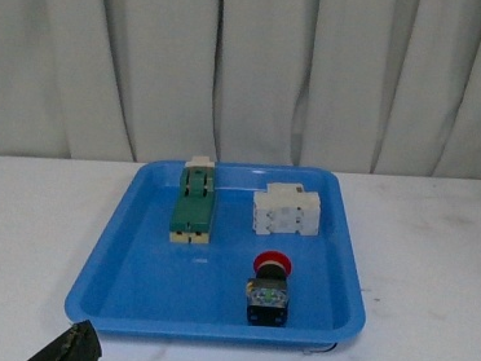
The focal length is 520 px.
1. What advance is still needed to bring the fingertips level with the blue tray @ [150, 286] (centimeters)? A rough figure will do.
34 cm
2. Whether the blue tray is to the gripper's right.
No
